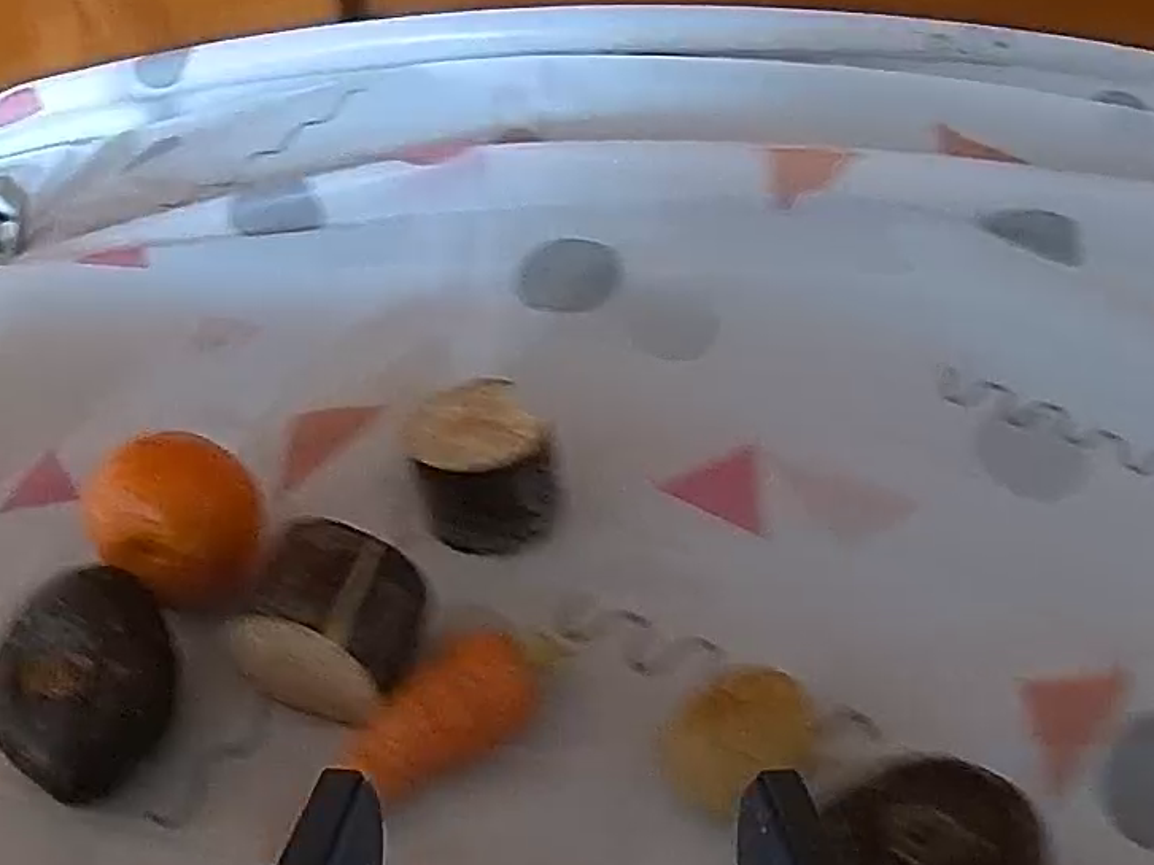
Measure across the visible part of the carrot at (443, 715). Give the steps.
True span ≈ 2.0 cm
Opposite edges: (412, 680), (482, 760)
Span in pixels = √((482 − 412)² + (760 − 680)²) = 106 px
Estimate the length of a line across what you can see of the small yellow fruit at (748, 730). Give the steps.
True span ≈ 2.9 cm
Opposite edges: (668, 781), (808, 693)
Span in pixels = √((808 − 668)² + (781 − 693)²) = 165 px
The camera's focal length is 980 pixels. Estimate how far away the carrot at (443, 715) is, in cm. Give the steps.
Distance = focal length × true span / span in pixels = 980 × 2.0 / 106 = 18.5 cm
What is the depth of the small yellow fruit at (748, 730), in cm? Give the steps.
Distance = focal length × true span / span in pixels = 980 × 2.9 / 165 = 17.2 cm
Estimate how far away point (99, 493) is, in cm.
19.8
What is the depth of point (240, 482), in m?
0.205
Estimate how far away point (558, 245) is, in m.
0.279
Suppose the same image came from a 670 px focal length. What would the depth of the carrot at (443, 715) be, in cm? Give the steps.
Distance = focal length × true span / span in pixels = 670 × 2.0 / 106 = 12.6 cm
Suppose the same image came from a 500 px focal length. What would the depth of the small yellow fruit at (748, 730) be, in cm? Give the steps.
Distance = focal length × true span / span in pixels = 500 × 2.9 / 165 = 8.8 cm
